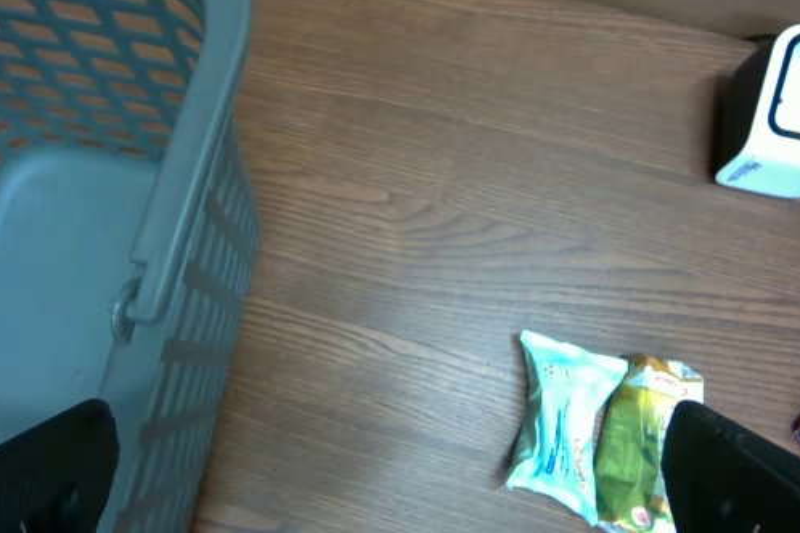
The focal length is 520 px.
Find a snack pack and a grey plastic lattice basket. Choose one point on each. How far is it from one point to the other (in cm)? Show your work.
Snack pack: at (577, 374), depth ≈ 41.5 cm
Grey plastic lattice basket: at (63, 217), depth ≈ 45.5 cm
Gap across the image ≈ 45.4 cm
Depth gap = 45.5 − 41.5 = 4.0 cm
Total distance = √(gap across the image² + depth gap²) = √(45.4² + 4.0²) = 45.6 cm
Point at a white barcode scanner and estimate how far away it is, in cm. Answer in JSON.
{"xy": [799, 98], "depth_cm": 42.5}
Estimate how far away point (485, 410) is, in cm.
43.1
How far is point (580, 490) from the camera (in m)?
0.389
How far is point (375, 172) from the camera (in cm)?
48.1
